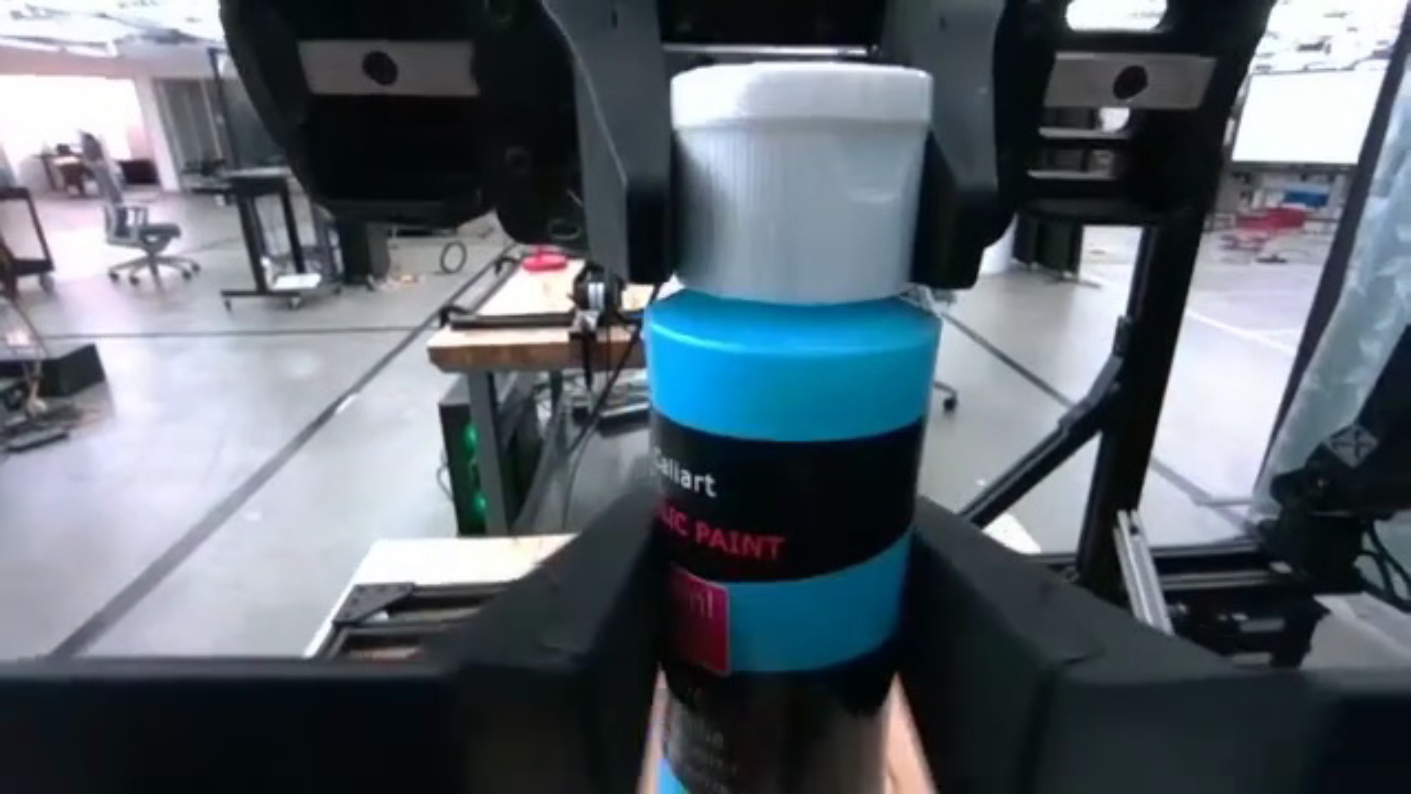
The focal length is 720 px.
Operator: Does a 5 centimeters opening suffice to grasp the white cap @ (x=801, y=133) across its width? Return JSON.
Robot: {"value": true}
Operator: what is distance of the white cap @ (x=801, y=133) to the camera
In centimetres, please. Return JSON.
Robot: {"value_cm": 7.0}
